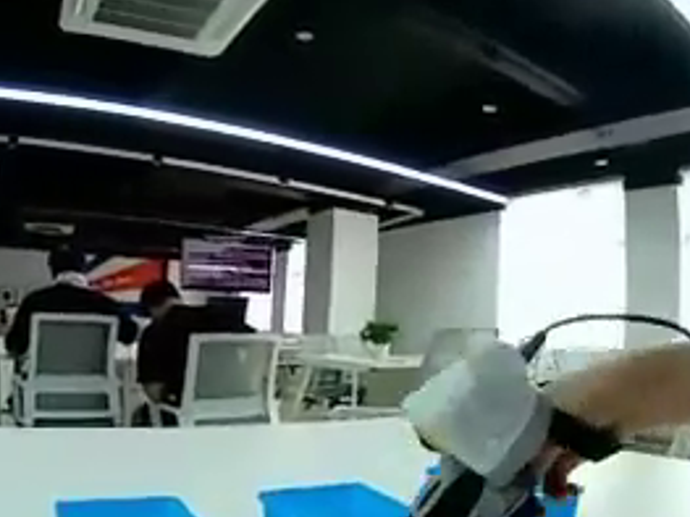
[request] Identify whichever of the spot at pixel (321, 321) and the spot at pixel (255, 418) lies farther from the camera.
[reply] spot at pixel (321, 321)
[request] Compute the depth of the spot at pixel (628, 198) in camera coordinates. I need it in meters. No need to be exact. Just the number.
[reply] 4.7
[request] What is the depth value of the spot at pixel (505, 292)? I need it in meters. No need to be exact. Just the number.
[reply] 5.3
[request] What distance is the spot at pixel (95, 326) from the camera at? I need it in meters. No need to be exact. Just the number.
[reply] 2.5
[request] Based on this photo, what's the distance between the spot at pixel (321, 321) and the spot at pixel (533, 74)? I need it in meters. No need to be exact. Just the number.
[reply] 2.9
